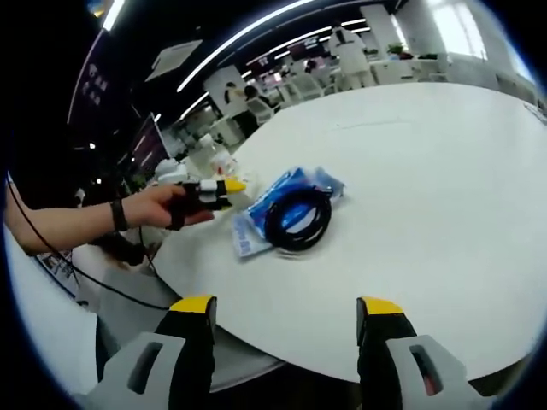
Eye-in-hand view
Distance (the round white tabletop seen at (427,196), point (361,330)) (cm) = 23.8
depth of the round white tabletop seen at (427,196) (cm) = 20.7
farther-by point (361,76) vs point (361,330) (cm) = 185.0
viewer distance to point (231,147) (cm) = 378.1
point (397,321) range from camera (cm) = 6.7
point (425,254) distance from viewpoint (cm) = 16.3
point (298,89) distance to camera (cm) = 241.1
